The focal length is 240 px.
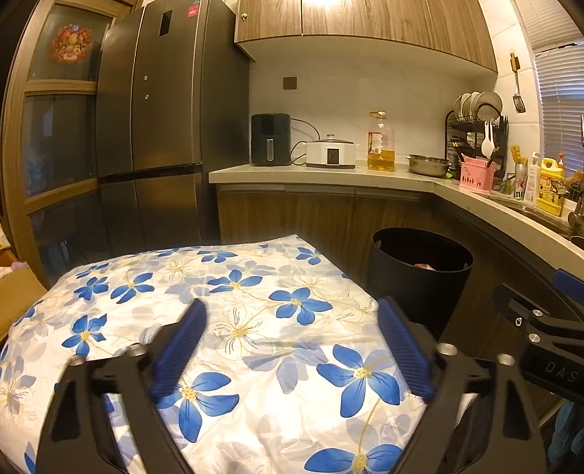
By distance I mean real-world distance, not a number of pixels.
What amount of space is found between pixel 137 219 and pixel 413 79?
1.818 m

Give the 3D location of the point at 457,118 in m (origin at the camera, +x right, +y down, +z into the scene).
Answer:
(0.974, -0.700, 1.016)

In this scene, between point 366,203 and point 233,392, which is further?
point 366,203

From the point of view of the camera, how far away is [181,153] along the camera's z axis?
2.790 feet

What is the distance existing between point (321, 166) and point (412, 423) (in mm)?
1119

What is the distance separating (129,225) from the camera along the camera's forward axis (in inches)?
39.98

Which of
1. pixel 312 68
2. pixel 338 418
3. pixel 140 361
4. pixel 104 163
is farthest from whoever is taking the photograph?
pixel 312 68

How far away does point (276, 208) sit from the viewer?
39.87 inches

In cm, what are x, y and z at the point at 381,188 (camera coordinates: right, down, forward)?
(36.9, -20.0, 91.4)

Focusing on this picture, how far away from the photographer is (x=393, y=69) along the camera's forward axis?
3.756ft

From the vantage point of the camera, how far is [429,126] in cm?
123.3

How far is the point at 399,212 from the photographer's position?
36.74 inches

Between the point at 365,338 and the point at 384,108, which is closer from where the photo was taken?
the point at 365,338

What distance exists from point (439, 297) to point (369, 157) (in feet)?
3.407

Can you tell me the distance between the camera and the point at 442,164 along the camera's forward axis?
42.75 inches

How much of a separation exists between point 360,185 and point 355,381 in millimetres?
802

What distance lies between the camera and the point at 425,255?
51.4 centimetres
